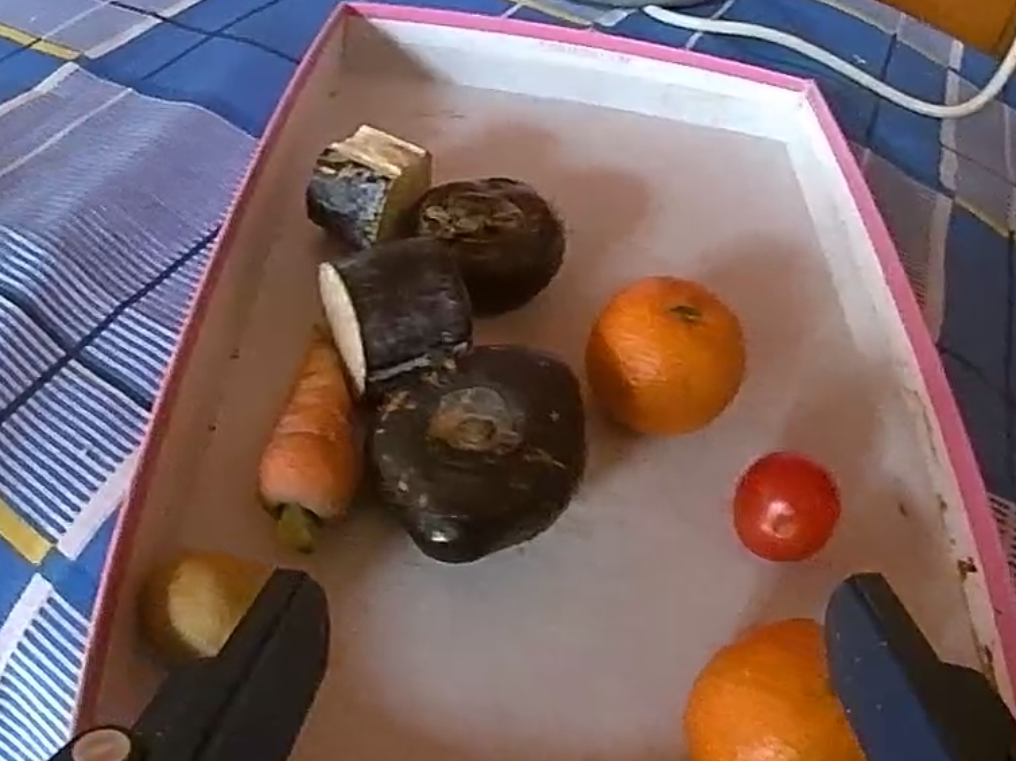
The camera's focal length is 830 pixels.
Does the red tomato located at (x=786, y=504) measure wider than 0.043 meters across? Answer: no
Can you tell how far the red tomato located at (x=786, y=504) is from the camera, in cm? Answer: ~17.9 centimeters
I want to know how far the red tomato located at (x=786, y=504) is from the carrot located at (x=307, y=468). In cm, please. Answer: ~10.4 centimeters
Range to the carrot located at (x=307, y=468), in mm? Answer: ~162 millimeters
